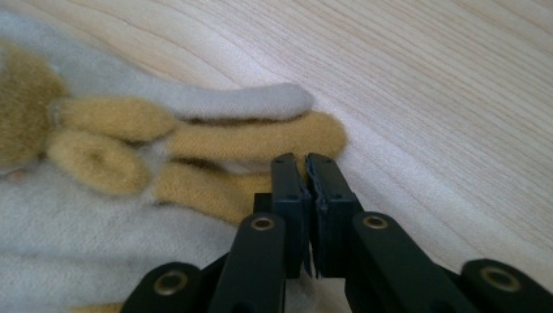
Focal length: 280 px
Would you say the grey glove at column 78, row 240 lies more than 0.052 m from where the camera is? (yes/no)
Yes
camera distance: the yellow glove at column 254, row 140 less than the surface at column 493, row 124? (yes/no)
Yes
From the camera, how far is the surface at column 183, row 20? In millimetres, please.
Approximately 136 mm
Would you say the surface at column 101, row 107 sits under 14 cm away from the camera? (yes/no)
Yes
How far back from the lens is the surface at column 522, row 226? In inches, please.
Approximately 4.3 in
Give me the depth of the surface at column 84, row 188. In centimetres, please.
Approximately 9.5 cm
